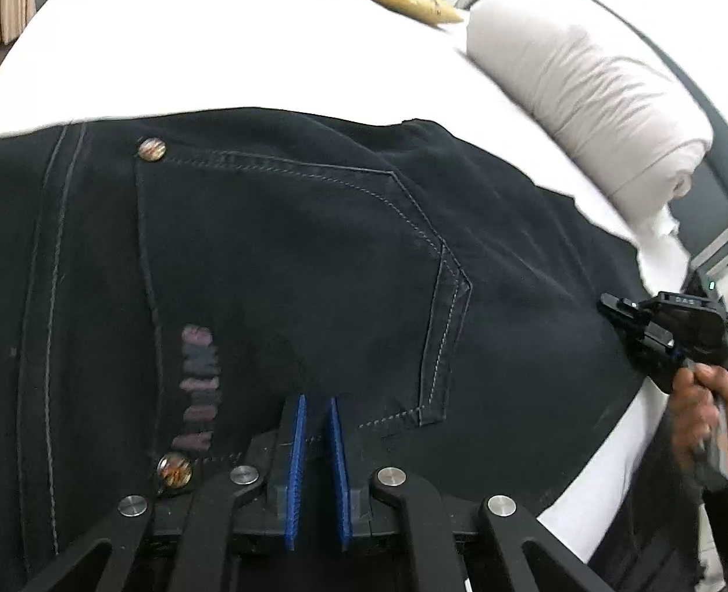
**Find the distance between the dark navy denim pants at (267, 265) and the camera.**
around 13.2 centimeters

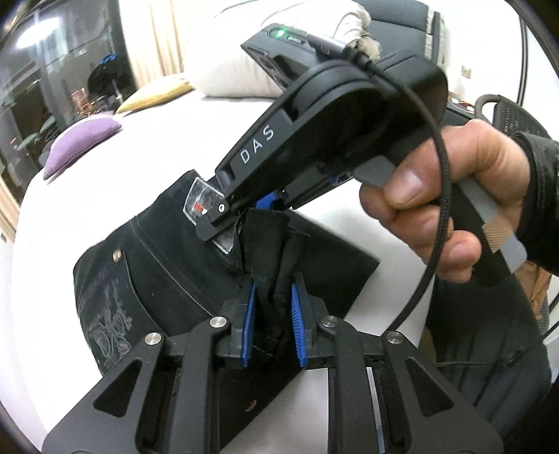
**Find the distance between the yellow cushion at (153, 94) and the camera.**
around 79.9 centimeters

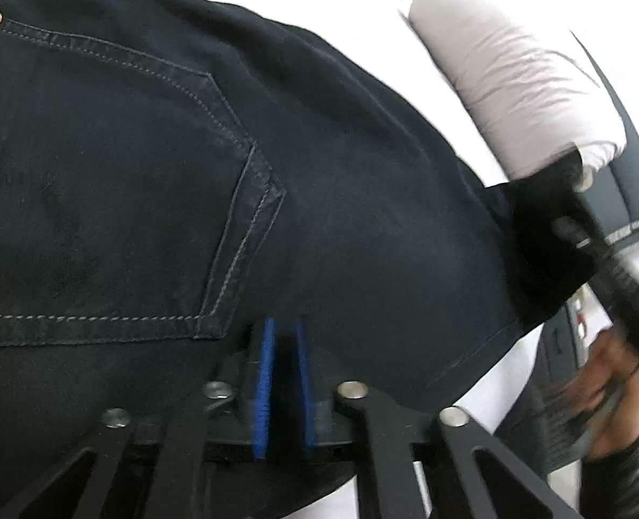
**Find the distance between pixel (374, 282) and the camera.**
around 15.6 centimeters

